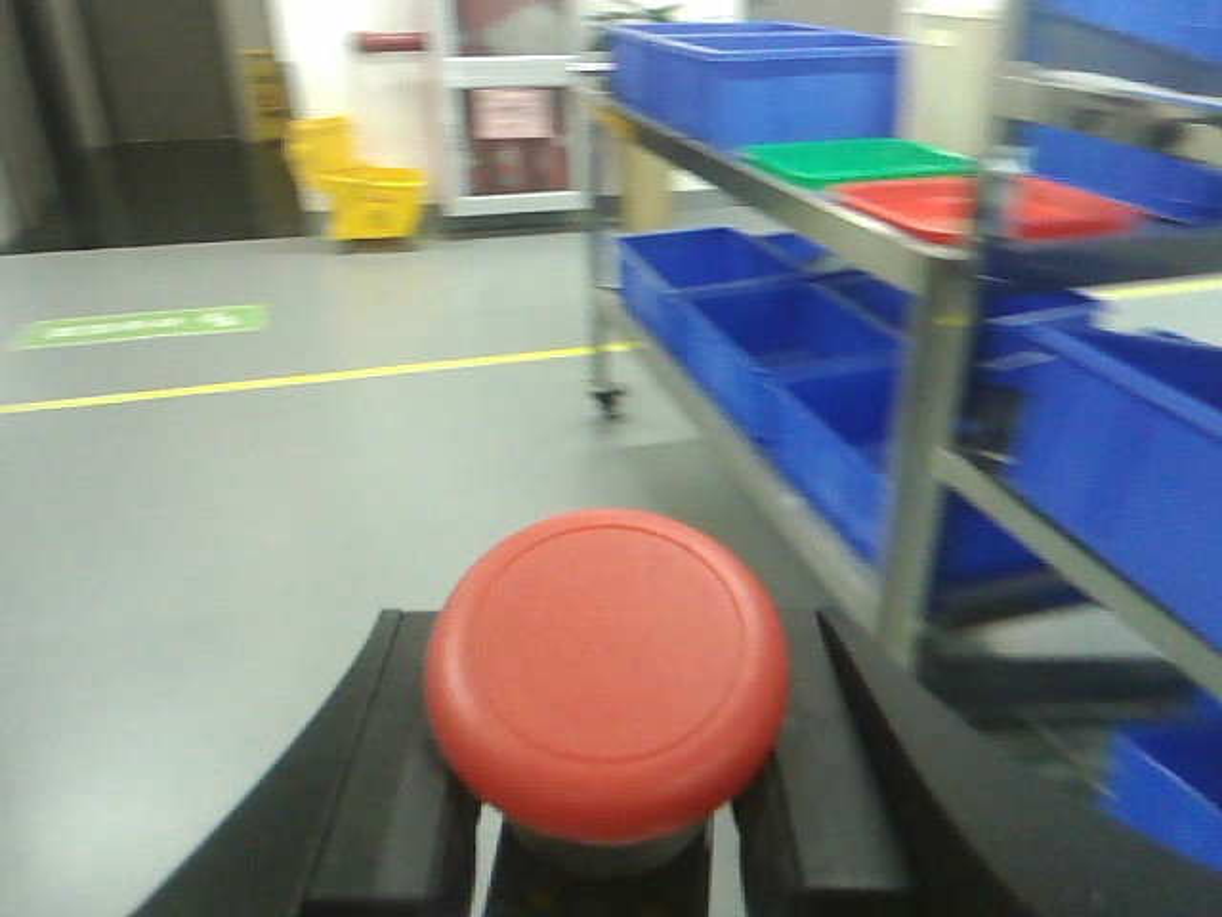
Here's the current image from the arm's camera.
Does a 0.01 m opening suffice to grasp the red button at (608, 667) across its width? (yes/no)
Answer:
No
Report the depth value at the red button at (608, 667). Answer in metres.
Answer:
0.093 m
